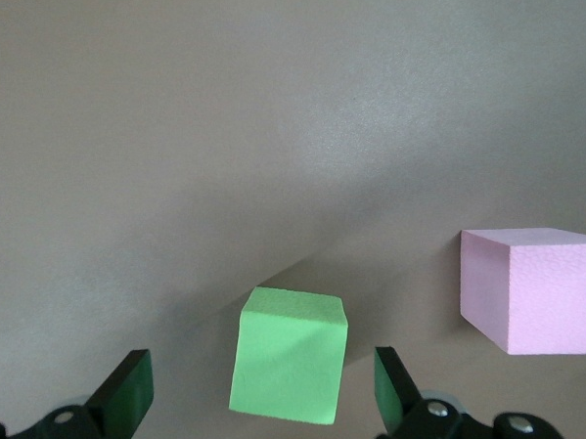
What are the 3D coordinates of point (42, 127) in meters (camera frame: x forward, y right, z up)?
(0.263, -0.178, 0.065)

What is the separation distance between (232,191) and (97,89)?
0.12 meters

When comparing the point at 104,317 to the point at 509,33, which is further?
the point at 104,317

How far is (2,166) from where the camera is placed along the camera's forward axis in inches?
10.54

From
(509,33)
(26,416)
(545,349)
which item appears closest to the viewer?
(545,349)

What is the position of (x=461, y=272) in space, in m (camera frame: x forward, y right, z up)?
(0.262, 0.116, -0.036)

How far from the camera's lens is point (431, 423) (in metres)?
0.10

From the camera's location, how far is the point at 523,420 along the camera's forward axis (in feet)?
0.32

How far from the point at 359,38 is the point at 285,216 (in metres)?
0.13

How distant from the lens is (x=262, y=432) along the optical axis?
0.28 m

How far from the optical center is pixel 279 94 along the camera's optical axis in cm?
25.4

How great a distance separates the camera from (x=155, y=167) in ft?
0.86

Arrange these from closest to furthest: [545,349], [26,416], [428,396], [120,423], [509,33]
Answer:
[120,423], [545,349], [509,33], [428,396], [26,416]

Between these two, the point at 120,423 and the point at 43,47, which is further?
the point at 43,47

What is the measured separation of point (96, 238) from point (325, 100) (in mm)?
189

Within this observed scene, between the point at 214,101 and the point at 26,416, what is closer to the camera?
the point at 214,101

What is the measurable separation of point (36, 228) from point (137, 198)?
8.0cm

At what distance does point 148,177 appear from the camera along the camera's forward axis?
26.4 centimetres

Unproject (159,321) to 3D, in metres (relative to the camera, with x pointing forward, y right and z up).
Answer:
(0.275, -0.097, -0.074)

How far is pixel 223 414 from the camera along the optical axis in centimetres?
28.1

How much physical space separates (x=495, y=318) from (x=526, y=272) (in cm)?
3.4

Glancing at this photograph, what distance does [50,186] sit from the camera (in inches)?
10.54

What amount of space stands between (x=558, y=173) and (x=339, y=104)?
6.03 inches
